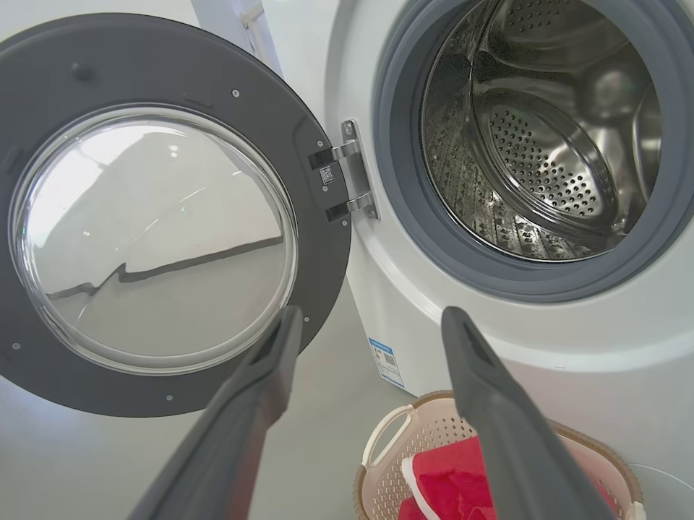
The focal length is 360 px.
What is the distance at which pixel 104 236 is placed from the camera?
356mm

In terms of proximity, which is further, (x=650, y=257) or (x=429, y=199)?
(x=429, y=199)

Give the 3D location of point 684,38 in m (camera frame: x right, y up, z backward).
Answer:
(0.209, 0.138, -0.198)

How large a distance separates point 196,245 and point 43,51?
0.216 meters

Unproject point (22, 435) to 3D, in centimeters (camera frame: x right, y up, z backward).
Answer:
(-76.9, -41.6, -82.0)

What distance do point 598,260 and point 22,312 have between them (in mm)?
548

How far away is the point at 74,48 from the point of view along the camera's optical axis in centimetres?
31.2

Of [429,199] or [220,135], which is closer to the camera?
[220,135]

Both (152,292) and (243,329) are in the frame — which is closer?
(152,292)

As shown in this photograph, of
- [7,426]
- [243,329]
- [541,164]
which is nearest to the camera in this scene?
[243,329]

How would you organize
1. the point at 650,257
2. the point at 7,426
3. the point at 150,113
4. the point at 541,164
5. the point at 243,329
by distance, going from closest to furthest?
the point at 650,257, the point at 150,113, the point at 243,329, the point at 541,164, the point at 7,426

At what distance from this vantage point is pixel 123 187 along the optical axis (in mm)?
351

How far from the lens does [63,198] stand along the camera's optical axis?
1.104ft

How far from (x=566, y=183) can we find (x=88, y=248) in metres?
0.676

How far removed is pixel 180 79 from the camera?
35.3cm

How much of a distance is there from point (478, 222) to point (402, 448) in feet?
1.265

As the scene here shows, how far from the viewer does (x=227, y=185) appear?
1.280 feet

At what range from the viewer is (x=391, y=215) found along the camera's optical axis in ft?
1.570

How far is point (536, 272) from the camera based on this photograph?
38.2 centimetres

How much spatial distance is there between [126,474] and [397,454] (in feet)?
1.837

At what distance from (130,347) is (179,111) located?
258 mm

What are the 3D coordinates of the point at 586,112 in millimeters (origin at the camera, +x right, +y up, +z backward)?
(354, 219, -497)

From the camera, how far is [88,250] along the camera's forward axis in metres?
0.354
